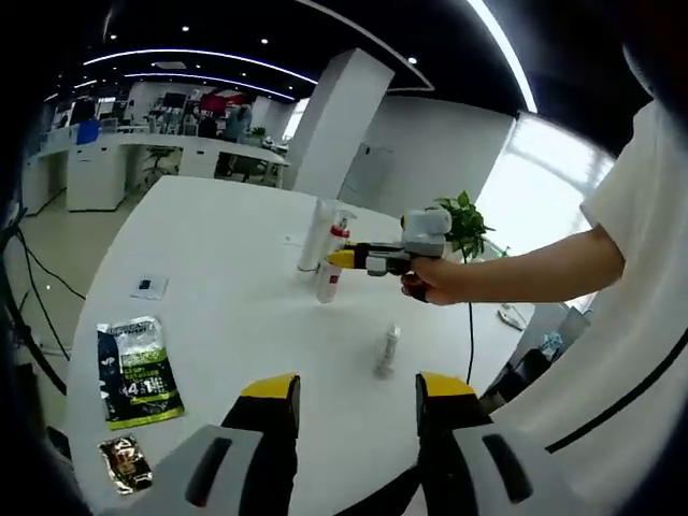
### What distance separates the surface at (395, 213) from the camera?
312.9 cm

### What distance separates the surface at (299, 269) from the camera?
45.1 cm

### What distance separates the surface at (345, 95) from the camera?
215.2 cm

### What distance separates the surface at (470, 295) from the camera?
31.4 cm

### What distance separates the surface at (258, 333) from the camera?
30.9 cm

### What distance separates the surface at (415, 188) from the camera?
288.0 cm

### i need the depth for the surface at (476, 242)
105.3 cm

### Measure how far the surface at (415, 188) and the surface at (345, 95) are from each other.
156.5 cm

